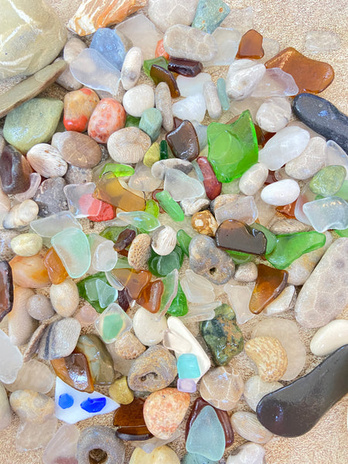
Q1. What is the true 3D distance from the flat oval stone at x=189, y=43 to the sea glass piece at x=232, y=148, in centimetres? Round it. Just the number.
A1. 6

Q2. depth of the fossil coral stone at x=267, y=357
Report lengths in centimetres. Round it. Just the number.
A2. 32

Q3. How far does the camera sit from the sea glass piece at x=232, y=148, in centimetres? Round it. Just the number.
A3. 33

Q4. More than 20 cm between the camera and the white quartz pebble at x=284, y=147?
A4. yes

